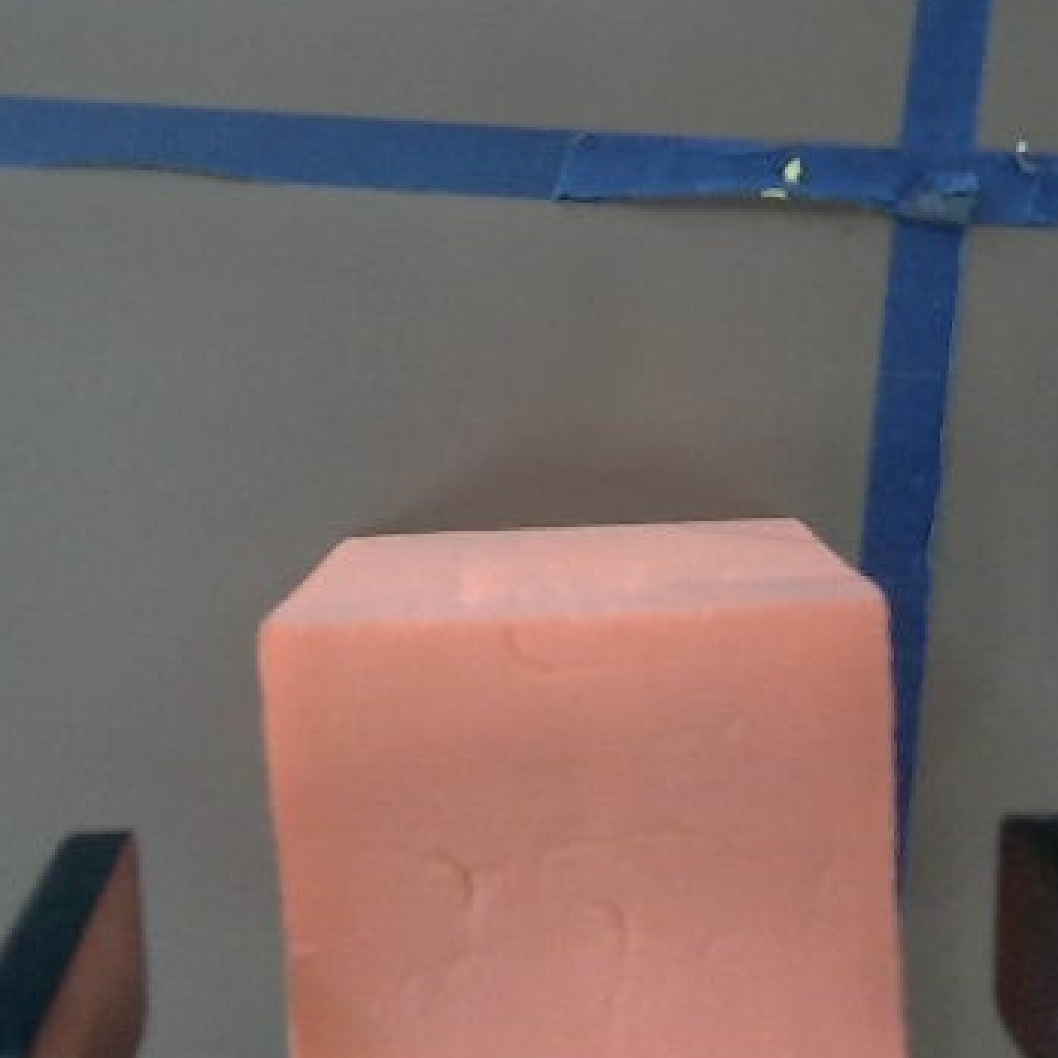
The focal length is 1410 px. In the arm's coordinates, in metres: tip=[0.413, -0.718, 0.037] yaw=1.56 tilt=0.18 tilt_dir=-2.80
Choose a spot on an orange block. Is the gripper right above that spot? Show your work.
Orange block: at (580, 762)
Going straight down, the gripper lands at: (559, 857)
Gap right in the image ≈ 0.002 m
Gap up in the image ≈ 0.017 m
Image right, in the arm's axes = (cos(yaw), sin(yaw)) = (cos(1.56), sin(1.56)) = (0.011, 1.000)
Image up, in the arm's axes = (-sin(yaw), cos(yaw)) = (-1.000, 0.011)
Move = gap right * image right + gap up * image up = 0.002 * (0.011, 1.000) + 0.017 * (-1.000, 0.011) = (-0.017, 0.002) m
New position = tip + move = (0.413, -0.718) + (-0.017, 0.002) = (0.396, -0.716) m
Distance to move = sqrt((-0.017)^2 + 0.002^2) = 0.017 m
Lined up (within 0.02 m)? 0.017 < 0.02, so yes
